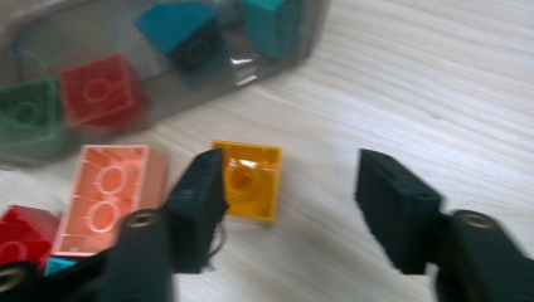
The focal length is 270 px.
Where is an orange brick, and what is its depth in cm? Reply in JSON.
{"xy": [252, 183], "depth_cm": 12.4}
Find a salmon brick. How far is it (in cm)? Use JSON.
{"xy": [107, 194], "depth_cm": 12.0}
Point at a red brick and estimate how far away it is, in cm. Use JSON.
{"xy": [22, 232], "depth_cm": 12.0}
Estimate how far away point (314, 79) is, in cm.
15.8
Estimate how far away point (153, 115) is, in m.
0.15
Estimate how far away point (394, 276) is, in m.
0.12
